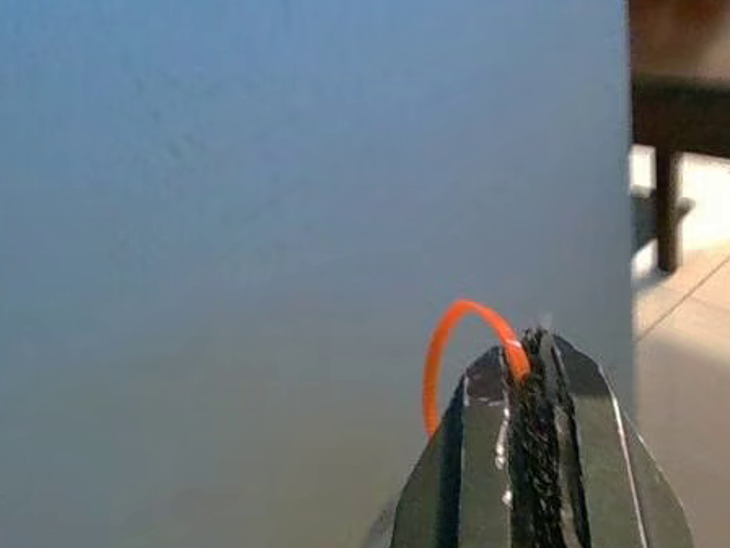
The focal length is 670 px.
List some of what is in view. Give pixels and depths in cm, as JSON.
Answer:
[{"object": "pale wall", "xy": [227, 185], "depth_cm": 30.6}]

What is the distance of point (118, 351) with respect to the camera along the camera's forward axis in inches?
11.99

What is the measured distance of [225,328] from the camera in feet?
1.08

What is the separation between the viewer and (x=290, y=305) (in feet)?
1.14

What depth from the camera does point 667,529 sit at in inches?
2.70

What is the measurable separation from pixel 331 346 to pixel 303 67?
0.15 metres

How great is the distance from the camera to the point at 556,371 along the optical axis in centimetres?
9.3

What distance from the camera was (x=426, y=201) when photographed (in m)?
0.38

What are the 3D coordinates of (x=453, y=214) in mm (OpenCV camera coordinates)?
(54, -36, 400)

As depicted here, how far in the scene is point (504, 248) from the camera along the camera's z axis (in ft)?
1.44

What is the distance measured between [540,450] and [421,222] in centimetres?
31.1

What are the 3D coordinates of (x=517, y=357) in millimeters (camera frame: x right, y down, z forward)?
(23, 13, 98)

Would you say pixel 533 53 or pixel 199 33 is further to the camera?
pixel 533 53

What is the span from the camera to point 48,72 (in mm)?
257

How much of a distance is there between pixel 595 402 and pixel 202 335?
26.2cm

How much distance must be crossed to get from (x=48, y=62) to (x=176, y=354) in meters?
0.14

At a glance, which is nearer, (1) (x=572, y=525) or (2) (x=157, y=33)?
(1) (x=572, y=525)
